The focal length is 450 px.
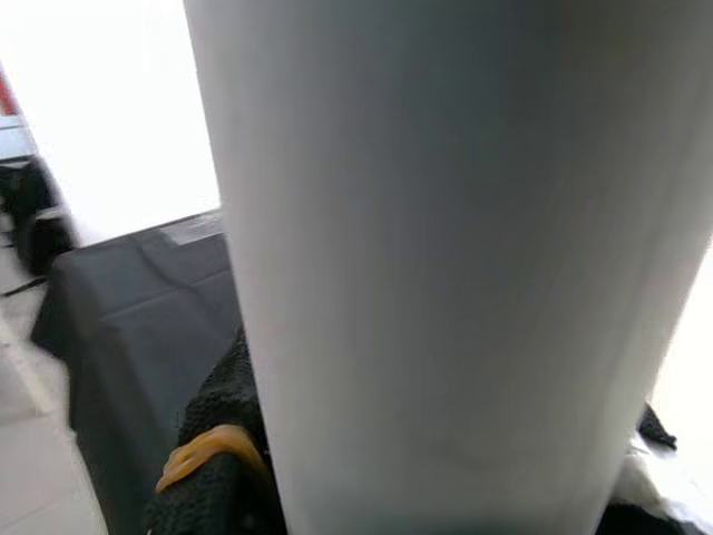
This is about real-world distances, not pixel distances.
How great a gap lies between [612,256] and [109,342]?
0.326 meters

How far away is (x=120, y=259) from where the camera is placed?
40.4 centimetres

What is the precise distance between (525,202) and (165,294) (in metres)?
0.352

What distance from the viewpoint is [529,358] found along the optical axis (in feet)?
0.161

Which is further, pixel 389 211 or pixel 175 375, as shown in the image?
pixel 175 375

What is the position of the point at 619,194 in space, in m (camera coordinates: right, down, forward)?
(0.024, -0.007, 0.042)

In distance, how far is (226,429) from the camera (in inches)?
2.51

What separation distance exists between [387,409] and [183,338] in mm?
279

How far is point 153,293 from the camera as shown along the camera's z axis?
35.2 cm

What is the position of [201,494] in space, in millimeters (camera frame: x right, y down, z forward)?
(-22, 31, 61)

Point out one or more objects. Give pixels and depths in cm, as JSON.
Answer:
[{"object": "leg", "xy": [447, 256], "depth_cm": 4.4}]

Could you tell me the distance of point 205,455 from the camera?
6.3 centimetres

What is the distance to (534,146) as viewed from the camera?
0.129 ft

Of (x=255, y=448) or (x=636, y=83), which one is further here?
(x=255, y=448)

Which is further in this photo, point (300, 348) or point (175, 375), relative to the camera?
point (175, 375)

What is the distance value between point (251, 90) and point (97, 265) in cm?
41.8

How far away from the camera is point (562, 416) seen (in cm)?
5.3

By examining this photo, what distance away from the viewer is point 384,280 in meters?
0.045
